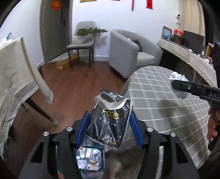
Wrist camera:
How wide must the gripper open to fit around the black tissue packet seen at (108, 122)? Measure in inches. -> It measures about 2 in.
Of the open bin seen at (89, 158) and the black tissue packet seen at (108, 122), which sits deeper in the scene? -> The open bin is farther.
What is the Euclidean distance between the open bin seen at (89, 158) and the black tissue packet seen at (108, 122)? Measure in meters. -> 0.57 m
